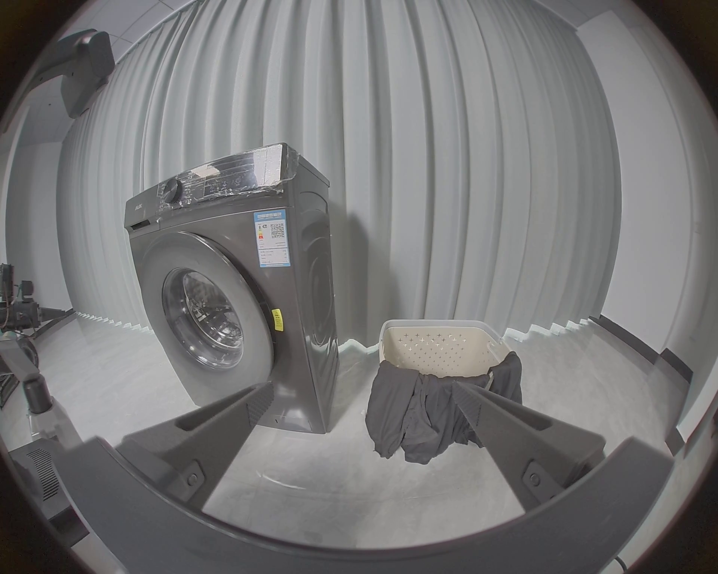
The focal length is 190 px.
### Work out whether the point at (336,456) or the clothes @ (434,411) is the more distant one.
the point at (336,456)

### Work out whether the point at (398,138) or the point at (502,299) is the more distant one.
the point at (502,299)

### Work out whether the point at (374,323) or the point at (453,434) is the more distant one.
the point at (374,323)

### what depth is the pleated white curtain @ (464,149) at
72 cm

